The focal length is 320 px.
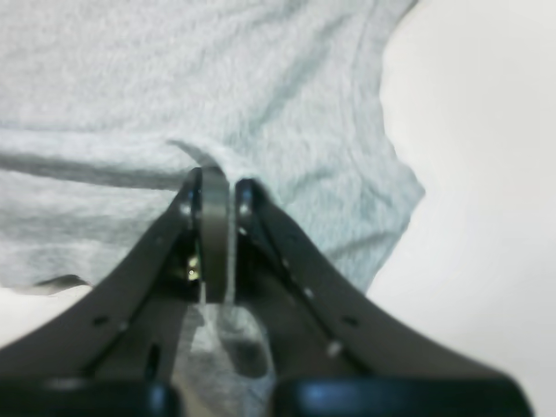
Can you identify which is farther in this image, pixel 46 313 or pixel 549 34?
pixel 549 34

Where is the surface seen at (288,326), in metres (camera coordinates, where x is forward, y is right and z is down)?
(0.073, 0.002, 0.027)

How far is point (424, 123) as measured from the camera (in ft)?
0.763

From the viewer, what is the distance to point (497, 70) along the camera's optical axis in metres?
0.245

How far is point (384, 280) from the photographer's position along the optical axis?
0.205 m

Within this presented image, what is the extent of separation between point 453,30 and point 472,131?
3.13 inches

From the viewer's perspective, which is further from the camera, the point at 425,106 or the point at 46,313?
the point at 425,106

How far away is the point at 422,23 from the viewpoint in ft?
0.810

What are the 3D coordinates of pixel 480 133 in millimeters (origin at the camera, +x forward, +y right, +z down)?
(235, 139, -52)

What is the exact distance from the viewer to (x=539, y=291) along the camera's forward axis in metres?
0.213

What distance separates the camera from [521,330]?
0.206 meters

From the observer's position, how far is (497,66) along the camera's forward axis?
246 mm

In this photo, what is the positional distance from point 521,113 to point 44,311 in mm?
332

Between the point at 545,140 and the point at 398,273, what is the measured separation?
0.143 metres

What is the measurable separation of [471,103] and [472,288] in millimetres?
127

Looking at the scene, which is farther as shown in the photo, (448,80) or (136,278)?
(448,80)

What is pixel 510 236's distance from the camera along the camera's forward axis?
22.0 centimetres
